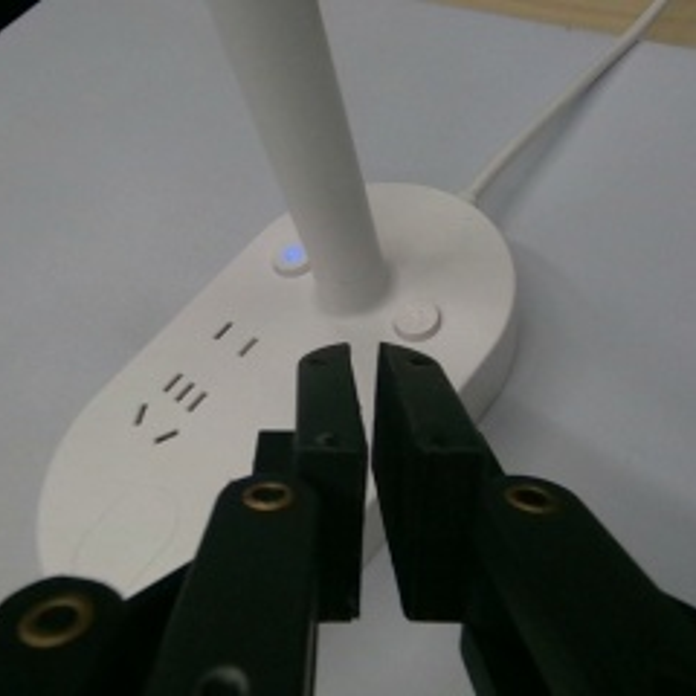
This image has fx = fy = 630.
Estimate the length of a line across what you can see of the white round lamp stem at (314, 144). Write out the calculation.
Physical size ≈ 2.1 cm
Opposite edges: (272, 161), (350, 131)
Apparent size = sqrt((350 - 272)^2 + (161 - 131)^2) = 84 px
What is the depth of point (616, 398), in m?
0.193
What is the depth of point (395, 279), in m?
0.205
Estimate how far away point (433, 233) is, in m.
0.212
